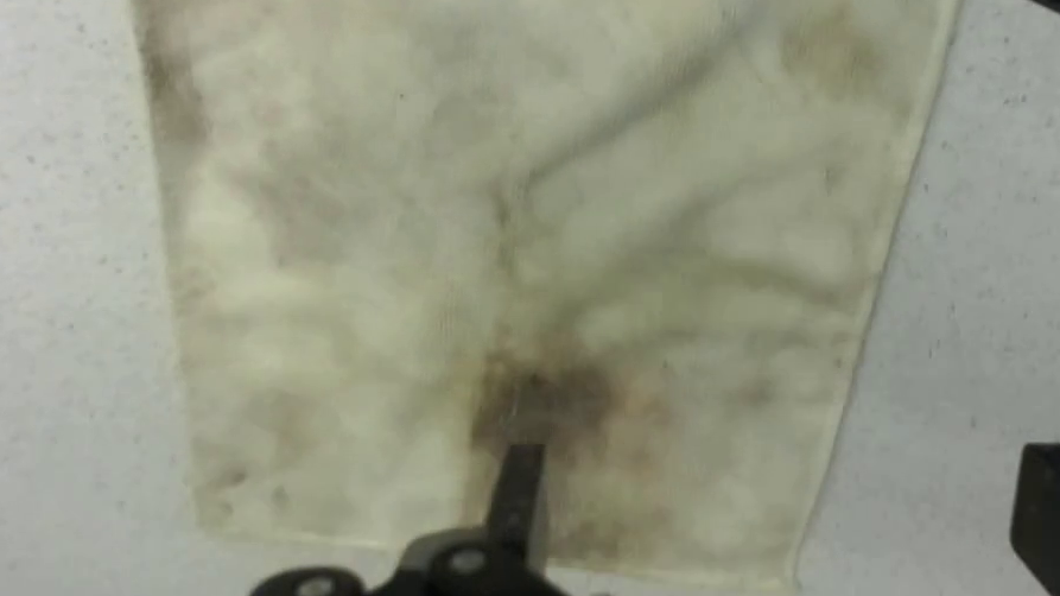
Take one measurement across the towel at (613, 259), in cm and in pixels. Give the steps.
Physical size ≈ 29.7 cm
Opposite edges: (166, 259), (886, 259)
Size in pixels = 886 - 166 = 720 px
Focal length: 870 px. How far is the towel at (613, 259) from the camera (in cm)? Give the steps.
Distance from the camera = focal length × physical size / size in pixels = 870 × 29.7 / 720 = 35.9 cm
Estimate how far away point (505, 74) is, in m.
0.326
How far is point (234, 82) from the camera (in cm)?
33.2
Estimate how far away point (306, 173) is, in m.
0.348
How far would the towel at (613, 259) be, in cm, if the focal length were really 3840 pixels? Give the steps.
Distance from the camera = focal length × physical size / size in pixels = 3840 × 29.7 / 720 = 158.4 cm
